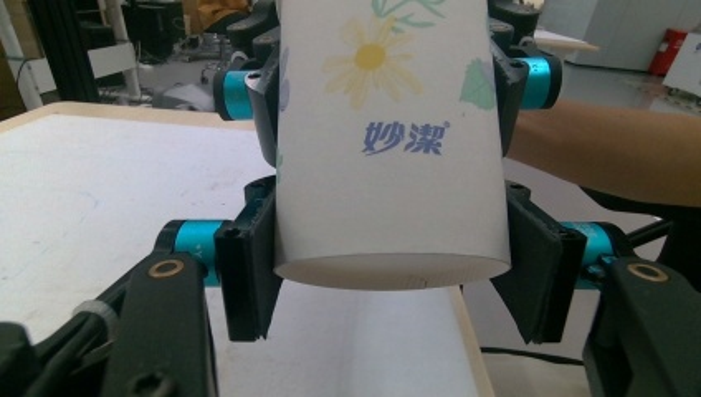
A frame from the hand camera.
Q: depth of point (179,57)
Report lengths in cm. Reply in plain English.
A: The z-distance from the camera to point (179,57) is 316.1 cm.
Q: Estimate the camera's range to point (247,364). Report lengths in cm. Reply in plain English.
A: Point (247,364) appears at a camera distance of 20.2 cm.
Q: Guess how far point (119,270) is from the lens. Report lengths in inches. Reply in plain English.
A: The distance from the camera to point (119,270) is 10.0 in.
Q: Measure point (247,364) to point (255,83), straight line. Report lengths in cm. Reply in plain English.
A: The segment joining point (247,364) and point (255,83) has a length of 16.1 cm.
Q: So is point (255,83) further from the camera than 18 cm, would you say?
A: Nope
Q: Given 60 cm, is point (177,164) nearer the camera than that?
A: Yep
